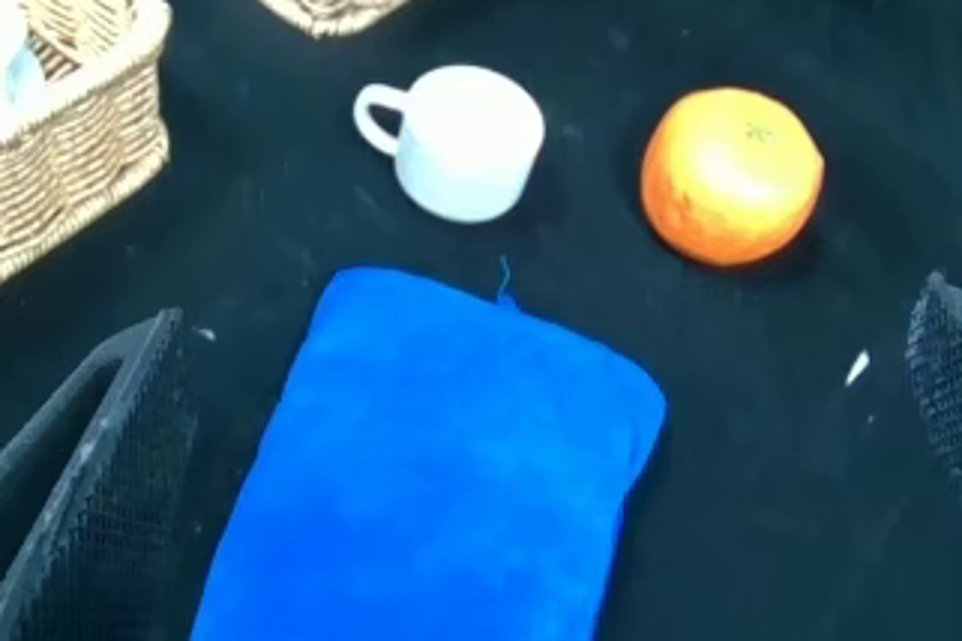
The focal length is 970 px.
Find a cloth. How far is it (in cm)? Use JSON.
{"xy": [430, 501], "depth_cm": 29.6}
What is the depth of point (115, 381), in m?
0.10
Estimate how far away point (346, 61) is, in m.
0.43
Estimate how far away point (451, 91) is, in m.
0.38
